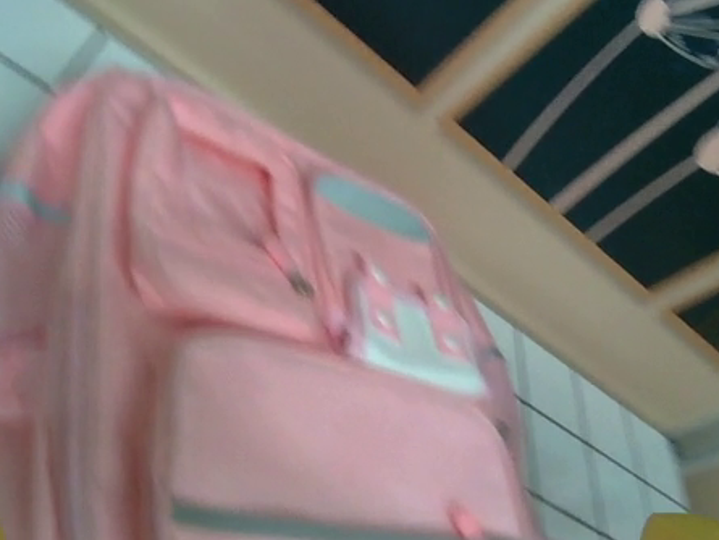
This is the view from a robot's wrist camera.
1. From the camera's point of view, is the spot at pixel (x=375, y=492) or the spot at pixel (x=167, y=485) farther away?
The spot at pixel (x=375, y=492).
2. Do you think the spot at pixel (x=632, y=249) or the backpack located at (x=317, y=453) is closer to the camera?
The backpack located at (x=317, y=453).
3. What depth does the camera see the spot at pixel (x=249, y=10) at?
535 mm.
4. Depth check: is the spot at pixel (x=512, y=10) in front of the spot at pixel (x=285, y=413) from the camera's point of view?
No.
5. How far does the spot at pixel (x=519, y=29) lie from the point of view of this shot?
535 mm.
